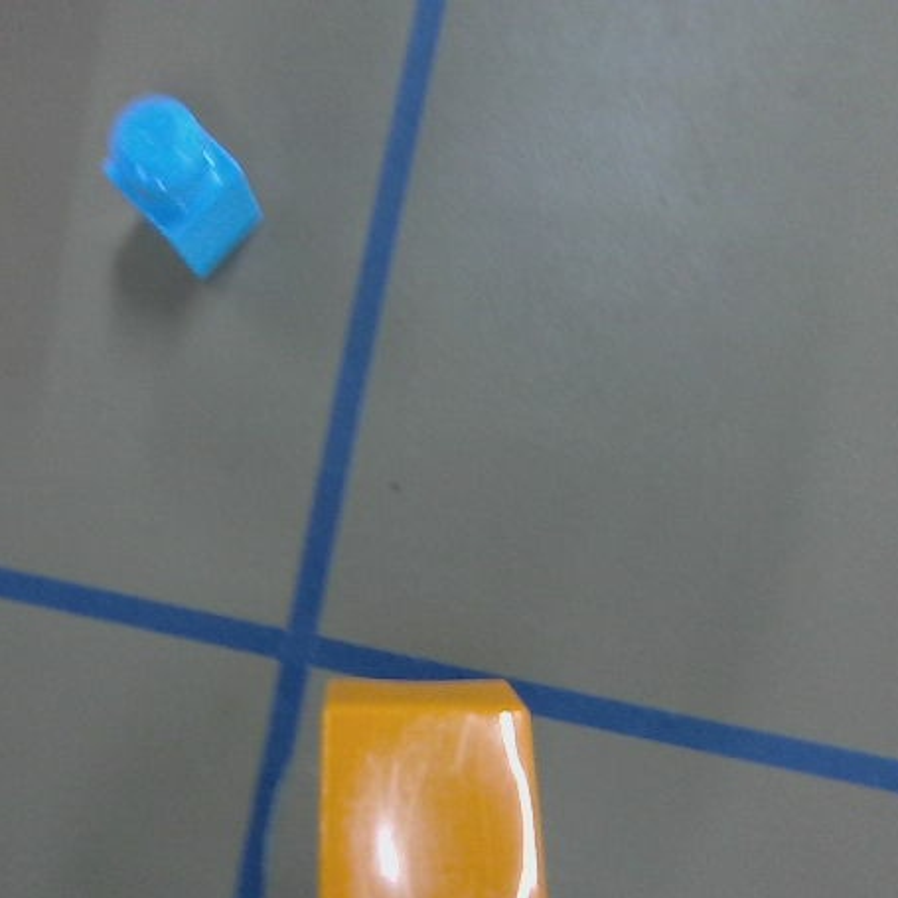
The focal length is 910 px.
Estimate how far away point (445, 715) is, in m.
0.15
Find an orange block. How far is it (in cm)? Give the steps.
Position in the image: (433, 859)
Edges: (320, 814), (537, 814)
Apparent size = 537 − 320 = 217 px
True size ≈ 3.6 cm
Depth = focal length × true size / apparent size = 910 × 3.6 / 217 = 15.1 cm
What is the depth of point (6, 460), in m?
0.34
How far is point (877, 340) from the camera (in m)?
0.31
